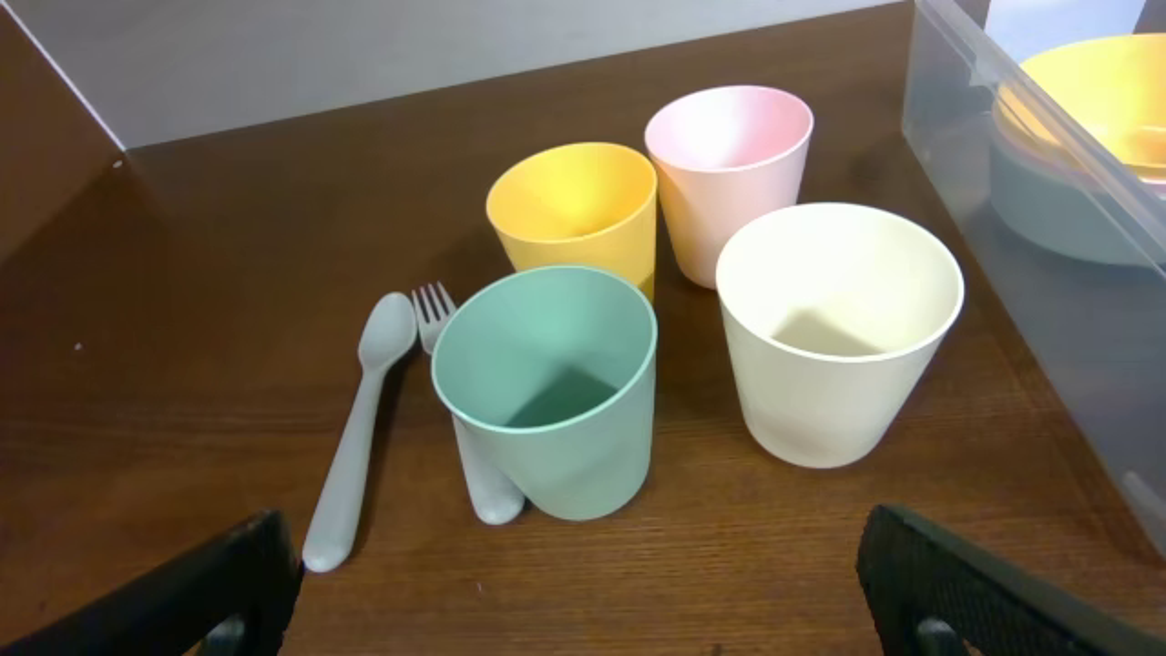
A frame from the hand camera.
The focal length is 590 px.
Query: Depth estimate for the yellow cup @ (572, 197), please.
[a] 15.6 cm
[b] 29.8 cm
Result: [b] 29.8 cm
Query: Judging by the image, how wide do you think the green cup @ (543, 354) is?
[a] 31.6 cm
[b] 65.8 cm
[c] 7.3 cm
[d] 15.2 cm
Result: [c] 7.3 cm
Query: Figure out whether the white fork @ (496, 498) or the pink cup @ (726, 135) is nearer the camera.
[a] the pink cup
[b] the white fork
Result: [b] the white fork
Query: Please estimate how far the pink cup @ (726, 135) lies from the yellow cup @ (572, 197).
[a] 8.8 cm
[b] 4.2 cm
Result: [a] 8.8 cm
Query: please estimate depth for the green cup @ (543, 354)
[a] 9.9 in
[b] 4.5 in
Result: [a] 9.9 in
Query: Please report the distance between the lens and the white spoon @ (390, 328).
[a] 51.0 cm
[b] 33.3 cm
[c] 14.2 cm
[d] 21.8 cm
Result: [b] 33.3 cm
